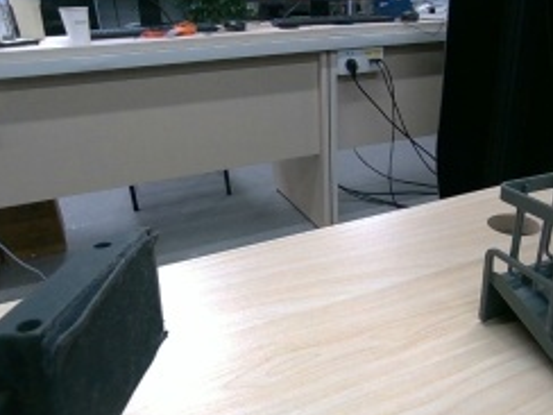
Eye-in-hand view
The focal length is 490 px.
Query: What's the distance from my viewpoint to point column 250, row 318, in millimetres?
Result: 355mm
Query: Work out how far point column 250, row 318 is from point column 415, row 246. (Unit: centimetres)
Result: 17.5cm
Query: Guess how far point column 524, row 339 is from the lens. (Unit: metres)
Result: 0.310m
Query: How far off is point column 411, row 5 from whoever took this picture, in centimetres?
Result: 200.5cm
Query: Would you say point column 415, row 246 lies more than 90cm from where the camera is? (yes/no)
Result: No
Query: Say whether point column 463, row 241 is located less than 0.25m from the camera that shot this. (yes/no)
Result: No
